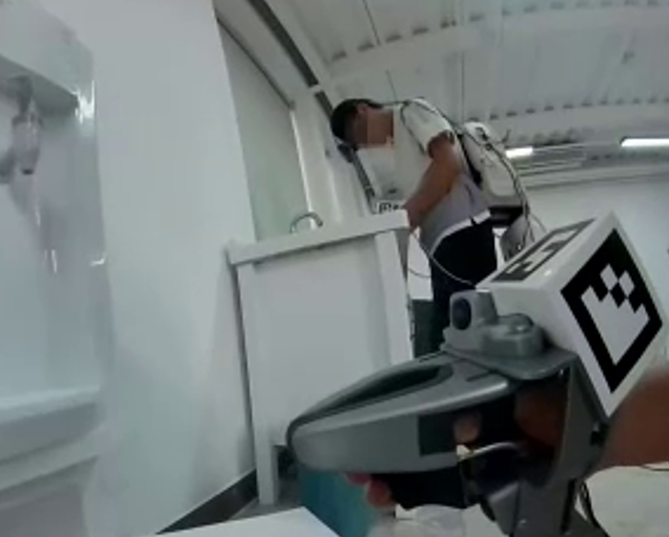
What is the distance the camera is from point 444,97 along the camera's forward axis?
4.080 meters

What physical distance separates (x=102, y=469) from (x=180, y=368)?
506 millimetres

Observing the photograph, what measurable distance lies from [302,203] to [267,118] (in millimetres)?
657

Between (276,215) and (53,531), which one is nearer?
(53,531)

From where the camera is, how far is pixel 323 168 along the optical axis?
320.1 cm

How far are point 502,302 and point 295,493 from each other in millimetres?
1050

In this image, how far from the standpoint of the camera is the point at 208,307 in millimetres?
913

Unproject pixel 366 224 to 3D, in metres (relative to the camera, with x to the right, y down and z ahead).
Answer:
(0.083, -0.113, 1.004)

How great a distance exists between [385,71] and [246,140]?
6.548 ft

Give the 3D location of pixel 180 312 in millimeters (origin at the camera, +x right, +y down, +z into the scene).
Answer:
(-354, 91, 785)

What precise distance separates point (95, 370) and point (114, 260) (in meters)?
0.450

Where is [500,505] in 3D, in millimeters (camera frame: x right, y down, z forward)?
(94, 110, 162)

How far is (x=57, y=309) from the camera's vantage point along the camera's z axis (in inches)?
9.43

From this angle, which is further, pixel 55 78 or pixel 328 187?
pixel 328 187

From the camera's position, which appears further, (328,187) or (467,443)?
(328,187)

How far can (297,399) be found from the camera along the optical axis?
99.1 centimetres

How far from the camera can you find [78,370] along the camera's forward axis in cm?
23.3

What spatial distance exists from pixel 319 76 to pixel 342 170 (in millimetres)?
1273

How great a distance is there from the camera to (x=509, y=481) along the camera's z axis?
167 mm

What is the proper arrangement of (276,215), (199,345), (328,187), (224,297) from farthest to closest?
(328,187) → (276,215) → (224,297) → (199,345)

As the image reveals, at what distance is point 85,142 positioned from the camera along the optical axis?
29.7 centimetres

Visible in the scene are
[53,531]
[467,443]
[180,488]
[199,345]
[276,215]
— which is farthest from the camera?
[276,215]

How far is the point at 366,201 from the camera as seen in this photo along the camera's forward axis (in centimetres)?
561.1
